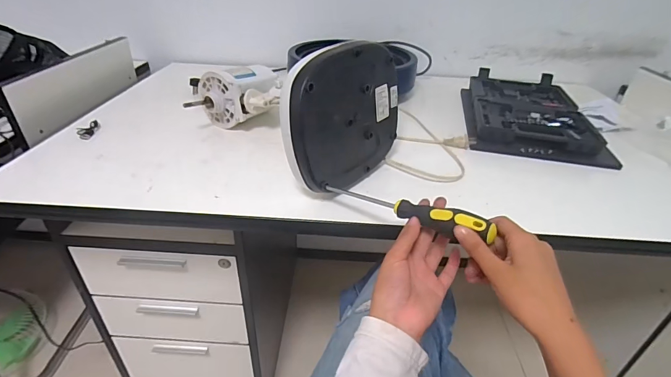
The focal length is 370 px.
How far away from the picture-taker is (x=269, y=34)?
42.64 inches

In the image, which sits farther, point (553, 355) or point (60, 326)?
point (60, 326)

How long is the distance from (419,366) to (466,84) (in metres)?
0.769

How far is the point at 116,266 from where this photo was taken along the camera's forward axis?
671 mm

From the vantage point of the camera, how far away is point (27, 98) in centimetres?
64.9

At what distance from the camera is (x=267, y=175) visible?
0.556m

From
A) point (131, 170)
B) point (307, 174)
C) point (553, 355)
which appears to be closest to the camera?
point (553, 355)

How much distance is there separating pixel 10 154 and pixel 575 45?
1.297m

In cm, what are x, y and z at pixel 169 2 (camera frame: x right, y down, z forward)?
(-46.3, -51.8, 102.2)

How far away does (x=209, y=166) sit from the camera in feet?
1.889

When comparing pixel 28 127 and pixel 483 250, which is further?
pixel 28 127

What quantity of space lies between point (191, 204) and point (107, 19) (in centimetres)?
142.3

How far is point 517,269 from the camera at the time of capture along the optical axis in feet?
1.035

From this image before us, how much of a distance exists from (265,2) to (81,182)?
0.763 meters

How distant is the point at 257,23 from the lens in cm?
107.3

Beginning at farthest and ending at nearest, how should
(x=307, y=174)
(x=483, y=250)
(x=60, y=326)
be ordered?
1. (x=60, y=326)
2. (x=307, y=174)
3. (x=483, y=250)

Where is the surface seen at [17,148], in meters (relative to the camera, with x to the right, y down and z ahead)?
(-0.551, -0.070, 0.635)

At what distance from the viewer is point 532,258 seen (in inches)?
12.43

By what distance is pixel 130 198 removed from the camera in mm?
496

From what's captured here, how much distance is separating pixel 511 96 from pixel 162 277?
846 millimetres

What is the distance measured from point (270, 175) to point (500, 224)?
332mm

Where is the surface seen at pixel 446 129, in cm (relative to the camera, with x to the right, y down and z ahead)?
(22.3, -11.9, 73.6)

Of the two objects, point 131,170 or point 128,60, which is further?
point 128,60
